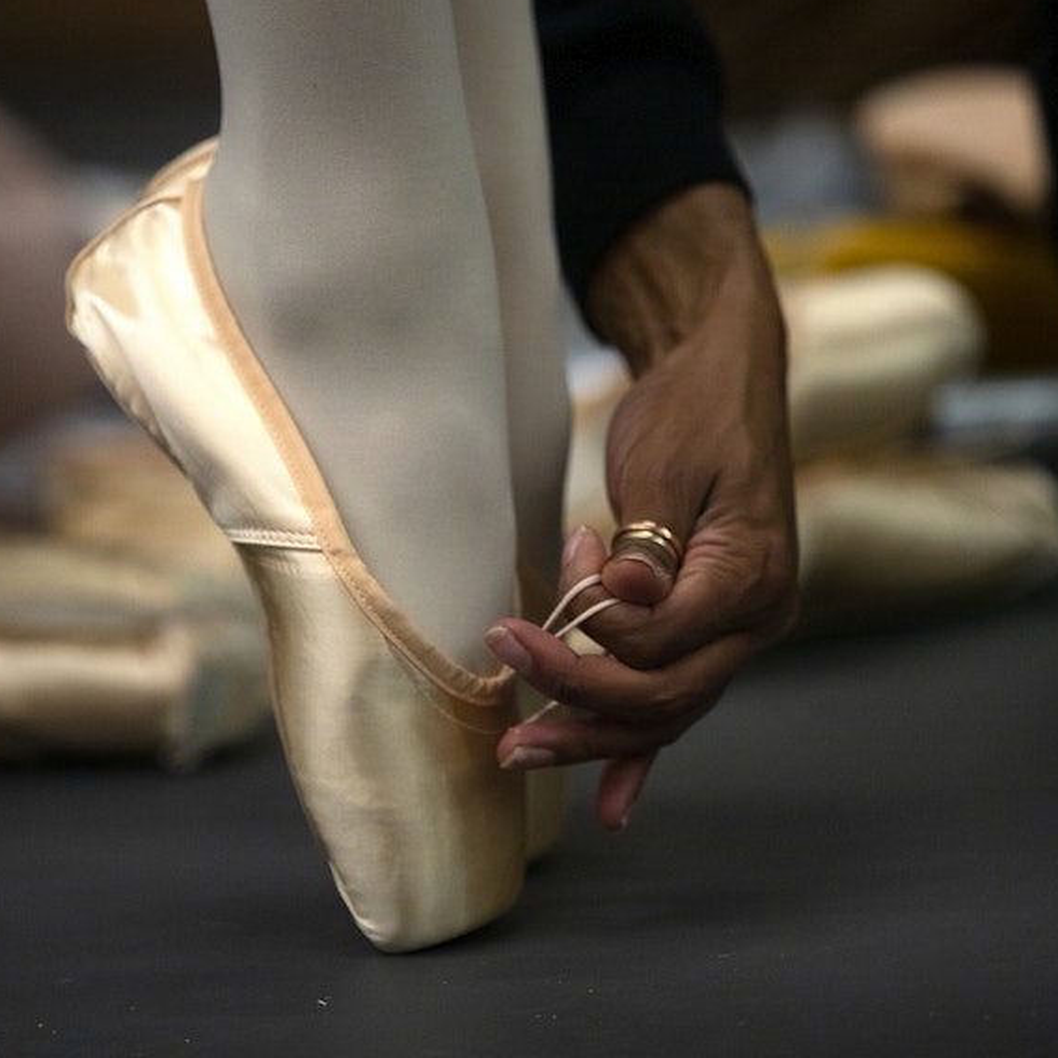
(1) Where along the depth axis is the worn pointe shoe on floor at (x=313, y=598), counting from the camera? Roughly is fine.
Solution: about 747 millimetres
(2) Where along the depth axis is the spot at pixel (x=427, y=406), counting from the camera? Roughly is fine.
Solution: about 754 millimetres
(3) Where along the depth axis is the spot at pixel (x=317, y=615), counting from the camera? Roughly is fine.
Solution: about 747 millimetres
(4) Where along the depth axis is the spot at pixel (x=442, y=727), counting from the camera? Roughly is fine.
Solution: about 746 millimetres
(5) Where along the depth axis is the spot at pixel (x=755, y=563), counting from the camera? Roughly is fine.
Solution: about 750 millimetres
